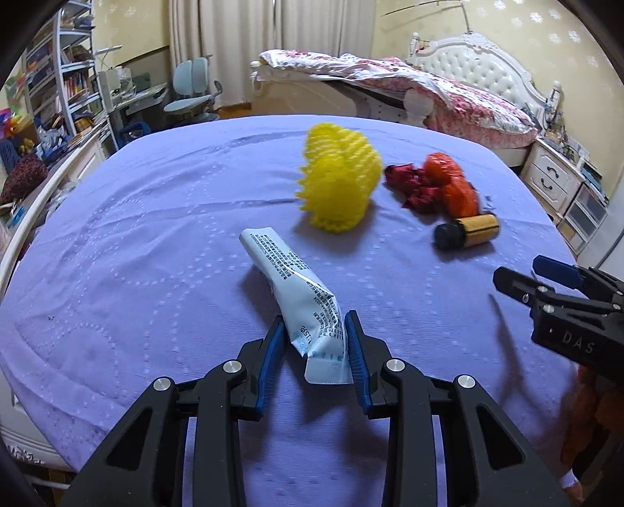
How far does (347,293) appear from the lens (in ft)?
0.467

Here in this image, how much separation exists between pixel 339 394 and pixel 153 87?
2609mm

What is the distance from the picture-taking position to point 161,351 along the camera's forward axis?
4.38 inches

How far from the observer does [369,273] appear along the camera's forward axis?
0.152 meters

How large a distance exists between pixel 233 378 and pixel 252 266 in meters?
0.092

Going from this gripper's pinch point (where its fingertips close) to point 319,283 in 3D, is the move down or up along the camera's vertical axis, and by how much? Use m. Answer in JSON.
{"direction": "up", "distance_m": 0.025}

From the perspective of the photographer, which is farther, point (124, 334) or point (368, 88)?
point (368, 88)

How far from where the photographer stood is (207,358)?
0.369 feet

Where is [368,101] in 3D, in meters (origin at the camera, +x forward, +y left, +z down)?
(0.756, -0.211, -0.623)

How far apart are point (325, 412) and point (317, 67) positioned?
118.4cm

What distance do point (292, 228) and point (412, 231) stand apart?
0.311ft

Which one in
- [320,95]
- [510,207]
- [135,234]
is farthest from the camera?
[320,95]

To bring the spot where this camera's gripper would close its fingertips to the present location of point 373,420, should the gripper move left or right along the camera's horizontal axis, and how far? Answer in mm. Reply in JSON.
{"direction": "right", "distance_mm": 29}

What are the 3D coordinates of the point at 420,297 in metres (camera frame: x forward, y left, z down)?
(0.141, -0.068, 0.022)

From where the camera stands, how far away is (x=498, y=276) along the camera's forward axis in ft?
0.440

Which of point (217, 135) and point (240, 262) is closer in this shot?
point (240, 262)

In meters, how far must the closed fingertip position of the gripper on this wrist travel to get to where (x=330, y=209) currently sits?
0.079

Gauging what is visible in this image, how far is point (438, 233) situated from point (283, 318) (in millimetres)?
130

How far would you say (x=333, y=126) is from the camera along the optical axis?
140 millimetres

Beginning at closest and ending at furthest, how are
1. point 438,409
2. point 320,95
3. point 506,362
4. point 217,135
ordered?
1. point 438,409
2. point 506,362
3. point 217,135
4. point 320,95

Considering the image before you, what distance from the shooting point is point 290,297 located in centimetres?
10.8

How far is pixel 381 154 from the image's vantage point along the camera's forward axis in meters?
0.268

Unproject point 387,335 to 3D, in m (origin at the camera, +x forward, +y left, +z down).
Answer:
(0.125, -0.041, 0.041)

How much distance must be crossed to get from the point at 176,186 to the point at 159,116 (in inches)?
99.96

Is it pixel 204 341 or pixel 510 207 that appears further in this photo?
pixel 510 207

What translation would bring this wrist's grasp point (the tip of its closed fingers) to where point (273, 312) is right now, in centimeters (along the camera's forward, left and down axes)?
(0.2, 2.2, -0.6)

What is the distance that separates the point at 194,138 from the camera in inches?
12.26
